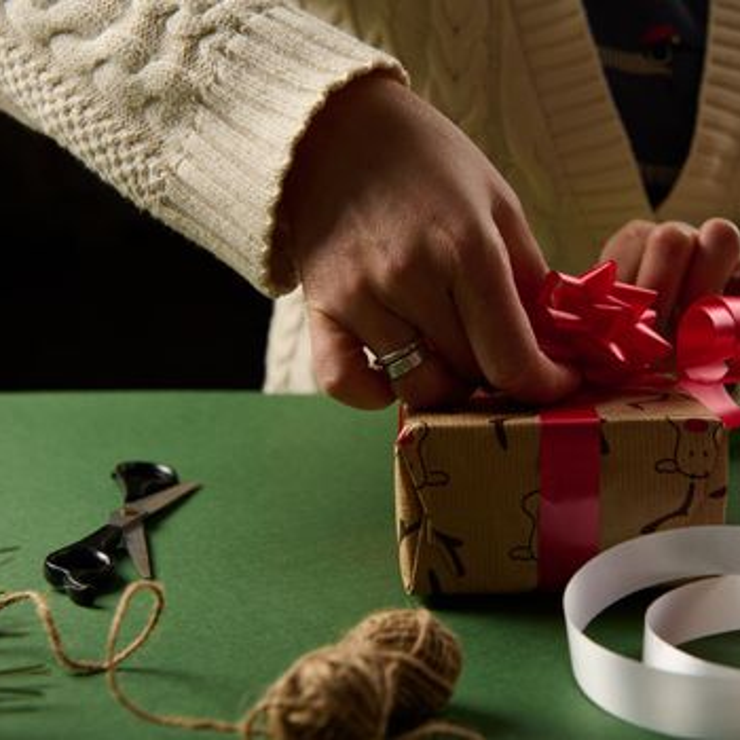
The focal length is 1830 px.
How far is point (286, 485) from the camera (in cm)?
92.7
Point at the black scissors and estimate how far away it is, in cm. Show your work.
Position in the image: (117, 533)
Edges: (66, 593), (172, 470)
Size in pixels = √((172 − 66)² + (593 − 470)²) = 162 px
Physical size ≈ 7.4 cm
Distance = focal length × physical size ÷ size in pixels = 1830 × 7.4 ÷ 162 = 83.6 cm
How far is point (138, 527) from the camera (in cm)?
84.8
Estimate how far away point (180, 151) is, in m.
0.859
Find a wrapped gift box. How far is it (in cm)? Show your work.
Position in the image: (514, 466)
Edges: (400, 521), (726, 449)
Size in pixels = √((726 − 400)² + (521 − 449)²) = 334 px
Physical size ≈ 14.2 cm
Distance = focal length × physical size ÷ size in pixels = 1830 × 14.2 ÷ 334 = 77.8 cm
